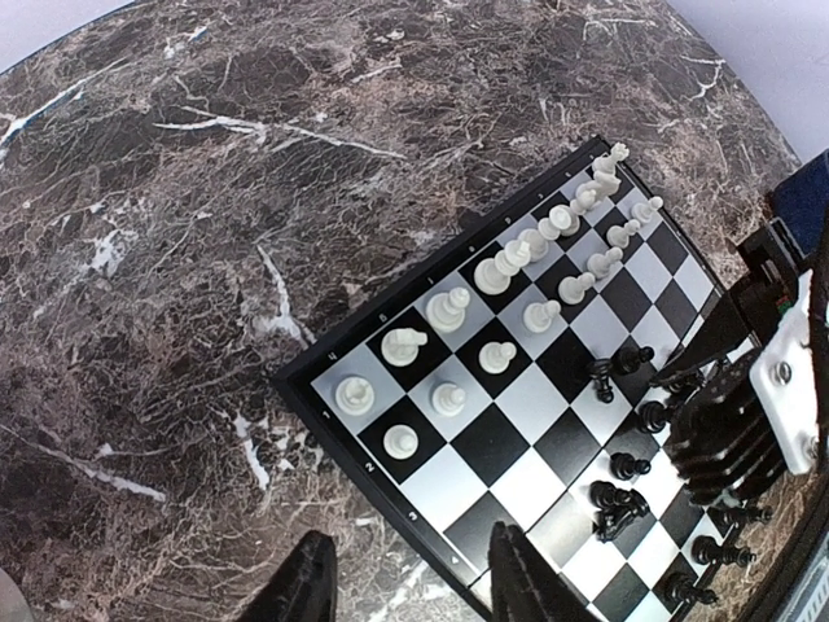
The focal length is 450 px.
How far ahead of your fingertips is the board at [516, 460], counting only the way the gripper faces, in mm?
Around 101 mm
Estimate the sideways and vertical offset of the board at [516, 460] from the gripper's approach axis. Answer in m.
Right: 0.054 m and down: 0.067 m
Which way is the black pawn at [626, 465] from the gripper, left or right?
Right
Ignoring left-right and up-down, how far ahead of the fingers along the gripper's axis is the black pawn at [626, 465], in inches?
Around 3.9 in
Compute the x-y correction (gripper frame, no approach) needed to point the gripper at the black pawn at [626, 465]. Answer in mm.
Right: 119 mm and down: 76 mm
